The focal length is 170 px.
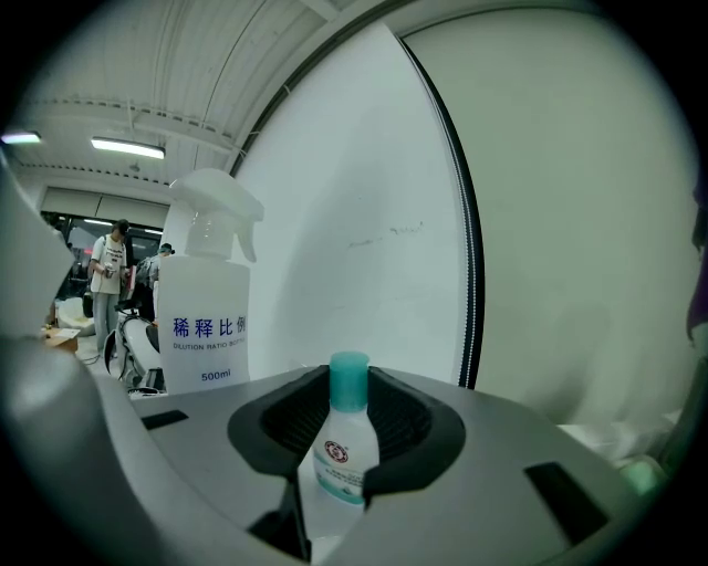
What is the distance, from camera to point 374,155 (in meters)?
0.234

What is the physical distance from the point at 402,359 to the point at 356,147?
362 mm

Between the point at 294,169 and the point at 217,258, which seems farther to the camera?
the point at 294,169

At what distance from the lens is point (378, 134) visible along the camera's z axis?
0.761ft

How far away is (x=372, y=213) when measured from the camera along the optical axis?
0.741 feet

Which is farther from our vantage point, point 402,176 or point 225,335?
point 402,176

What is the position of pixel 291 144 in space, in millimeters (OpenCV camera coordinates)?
(-235, -549, 512)

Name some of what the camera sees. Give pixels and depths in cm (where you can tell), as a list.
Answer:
- small bottle (337, 459)
- spray bottle (206, 321): 7.6 cm

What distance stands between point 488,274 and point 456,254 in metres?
0.184

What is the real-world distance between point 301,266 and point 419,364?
272 millimetres

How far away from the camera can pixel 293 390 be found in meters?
0.072

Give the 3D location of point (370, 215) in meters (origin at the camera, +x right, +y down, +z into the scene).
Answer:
(0.026, -0.101, 0.228)

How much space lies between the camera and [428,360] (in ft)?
0.512

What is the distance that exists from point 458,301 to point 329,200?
27.5 cm

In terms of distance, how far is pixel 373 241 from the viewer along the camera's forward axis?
0.721ft

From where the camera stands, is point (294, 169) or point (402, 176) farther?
point (294, 169)

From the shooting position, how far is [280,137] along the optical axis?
0.652 meters

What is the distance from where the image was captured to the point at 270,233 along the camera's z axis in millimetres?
479
